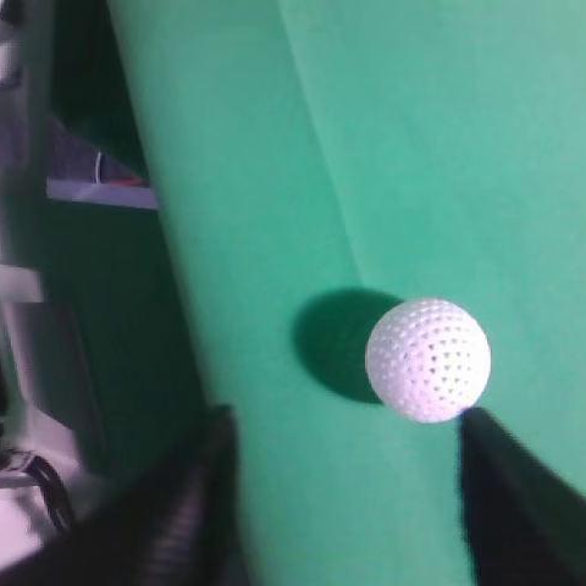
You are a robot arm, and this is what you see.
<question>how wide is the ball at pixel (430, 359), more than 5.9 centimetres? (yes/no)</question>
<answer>no</answer>
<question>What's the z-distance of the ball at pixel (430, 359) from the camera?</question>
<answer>7.3 inches</answer>
